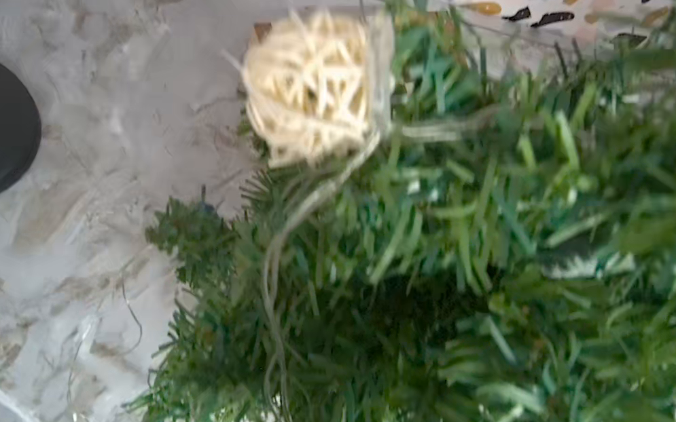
Is the spot at pixel 73,382 at less than 0.6 meters from the camera? True or false?
Answer:
true
Tell me the distance between the camera and the spot at pixel 215,68. Answer in m. Digits only.
Answer:
0.432
Is the gap between the camera and the spot at pixel 431,145 smaller than 0.081 meters? True or false?
Answer:
false
Is the spot at pixel 103,254 or the spot at pixel 328,83 the nearer one?
Answer:
spot at pixel 328,83
Roughly how far is the spot at pixel 100,155 from the spot at pixel 73,382 in the actual scene? Answer in m. Digits only.
Answer:
0.167
How far does the spot at pixel 100,155 lie from the point of view of this shot? Answer in m. Digits only.
Answer:
0.369
depth of the spot at pixel 54,165
Answer in m. Digits only.
Answer:
0.352
How far does the spot at pixel 103,254 sit from the spot at pixel 215,68? Answer in m. Digits only.
Answer:
0.191
